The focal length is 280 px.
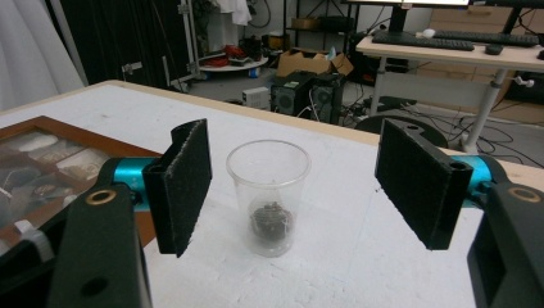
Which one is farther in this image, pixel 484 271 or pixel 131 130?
pixel 131 130

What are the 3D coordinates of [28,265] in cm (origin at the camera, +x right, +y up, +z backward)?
(-5.6, -2.5, -6.4)

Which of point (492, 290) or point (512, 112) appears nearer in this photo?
point (492, 290)

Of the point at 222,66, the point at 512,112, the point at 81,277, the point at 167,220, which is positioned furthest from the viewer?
the point at 222,66

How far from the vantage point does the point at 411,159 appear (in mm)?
87

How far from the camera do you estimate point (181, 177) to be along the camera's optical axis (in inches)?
3.31

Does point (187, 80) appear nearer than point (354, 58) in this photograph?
Yes

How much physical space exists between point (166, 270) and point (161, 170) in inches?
8.30

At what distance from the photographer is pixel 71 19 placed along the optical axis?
5.289ft

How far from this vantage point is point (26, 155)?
309 millimetres

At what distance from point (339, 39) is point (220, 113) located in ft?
9.58

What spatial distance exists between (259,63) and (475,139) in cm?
210.6

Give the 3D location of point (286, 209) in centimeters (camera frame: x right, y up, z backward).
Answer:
(1.2, -4.5, -22.5)

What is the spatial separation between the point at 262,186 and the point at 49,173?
0.23 meters

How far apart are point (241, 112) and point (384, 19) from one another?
3012mm

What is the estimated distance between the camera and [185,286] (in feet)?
0.78

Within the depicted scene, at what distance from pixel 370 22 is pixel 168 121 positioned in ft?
10.35

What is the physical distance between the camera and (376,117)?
1.09 metres

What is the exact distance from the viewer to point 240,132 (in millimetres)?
475

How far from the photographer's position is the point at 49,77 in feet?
5.41

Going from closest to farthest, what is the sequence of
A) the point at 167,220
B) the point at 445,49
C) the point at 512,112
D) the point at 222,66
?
the point at 167,220, the point at 445,49, the point at 512,112, the point at 222,66

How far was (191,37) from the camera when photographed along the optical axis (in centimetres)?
241.4

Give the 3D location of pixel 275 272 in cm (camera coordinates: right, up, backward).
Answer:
(0.3, -10.6, -24.9)
